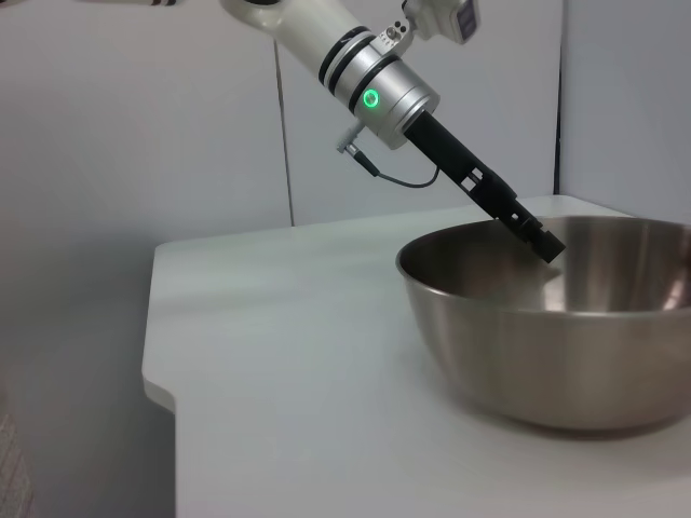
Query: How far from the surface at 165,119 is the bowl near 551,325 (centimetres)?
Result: 66.8
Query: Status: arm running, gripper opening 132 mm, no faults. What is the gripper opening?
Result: 132 mm
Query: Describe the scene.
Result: A silver and white robot arm with a black tool on its end reaches down over a shiny metal bowl. The bowl rests on a white table, with pale grey panels behind it. A green light glows on the arm.
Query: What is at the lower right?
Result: A metal bowl
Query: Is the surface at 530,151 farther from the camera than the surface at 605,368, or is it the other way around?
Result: surface at 530,151
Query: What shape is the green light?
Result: A ring
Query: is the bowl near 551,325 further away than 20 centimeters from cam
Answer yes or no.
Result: Yes.
